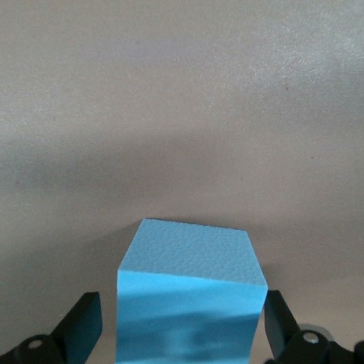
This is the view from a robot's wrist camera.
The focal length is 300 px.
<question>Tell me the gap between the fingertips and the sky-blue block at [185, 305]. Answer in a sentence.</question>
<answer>The distance from the fingertips to the sky-blue block at [185, 305] is 4.5 centimeters.</answer>
